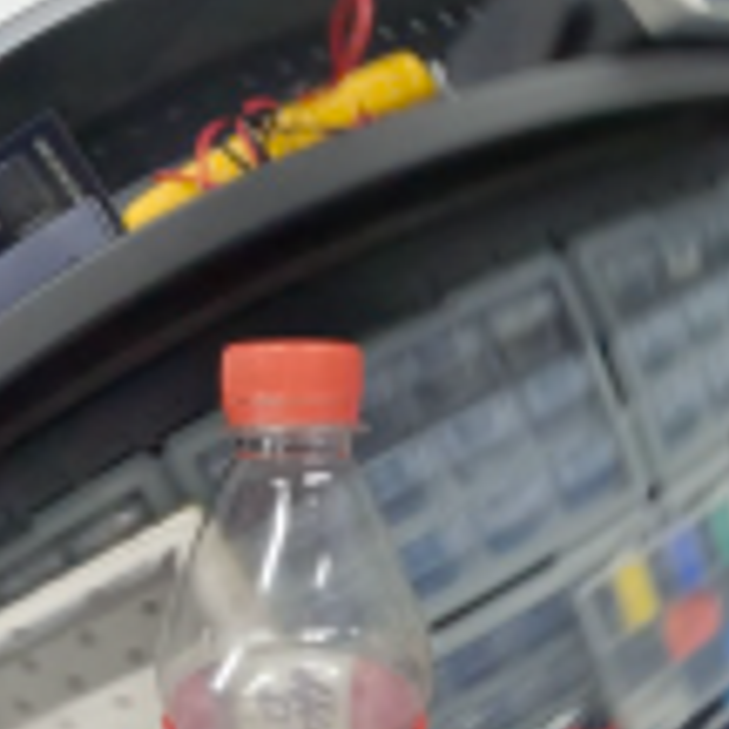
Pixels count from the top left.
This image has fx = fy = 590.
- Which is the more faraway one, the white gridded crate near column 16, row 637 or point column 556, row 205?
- Point column 556, row 205 is more distant.
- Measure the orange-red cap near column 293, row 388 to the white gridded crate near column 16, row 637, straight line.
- Roughly 9.5 inches in a straight line.
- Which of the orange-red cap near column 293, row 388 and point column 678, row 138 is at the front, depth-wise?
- The orange-red cap near column 293, row 388 is closest.
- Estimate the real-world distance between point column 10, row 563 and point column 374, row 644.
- Roughly 12.2 inches in a straight line.
